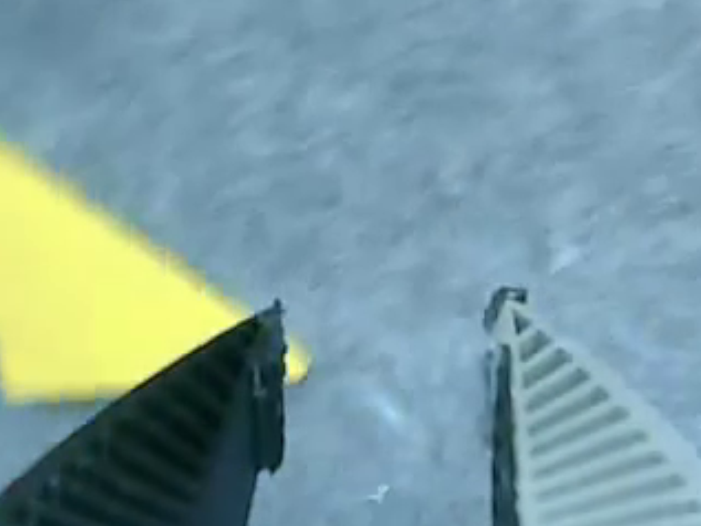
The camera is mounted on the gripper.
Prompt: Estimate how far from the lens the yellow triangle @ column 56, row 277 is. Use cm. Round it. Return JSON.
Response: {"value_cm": 22}

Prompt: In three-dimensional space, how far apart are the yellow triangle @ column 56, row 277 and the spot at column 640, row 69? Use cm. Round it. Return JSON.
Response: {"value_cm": 13}

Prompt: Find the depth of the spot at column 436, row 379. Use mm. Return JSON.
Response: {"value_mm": 225}

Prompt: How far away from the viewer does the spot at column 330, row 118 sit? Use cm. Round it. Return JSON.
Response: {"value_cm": 20}

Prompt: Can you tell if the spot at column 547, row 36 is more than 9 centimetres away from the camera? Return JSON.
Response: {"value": true}

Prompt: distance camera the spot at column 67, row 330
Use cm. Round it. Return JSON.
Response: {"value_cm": 23}

